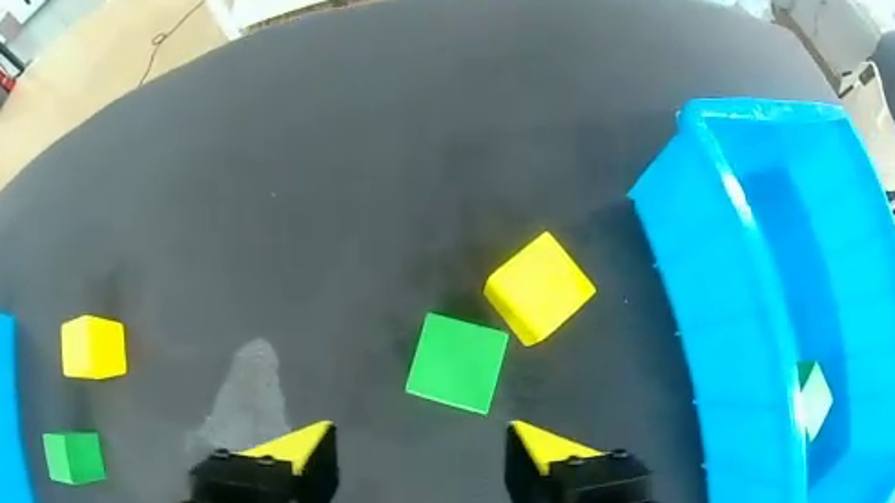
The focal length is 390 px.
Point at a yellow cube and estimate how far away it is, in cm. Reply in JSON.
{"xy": [536, 285], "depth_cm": 13.2}
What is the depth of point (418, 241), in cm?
16.9
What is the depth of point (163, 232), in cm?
17.8
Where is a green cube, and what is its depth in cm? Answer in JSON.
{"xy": [460, 363], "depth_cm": 12.7}
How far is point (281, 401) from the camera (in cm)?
15.6
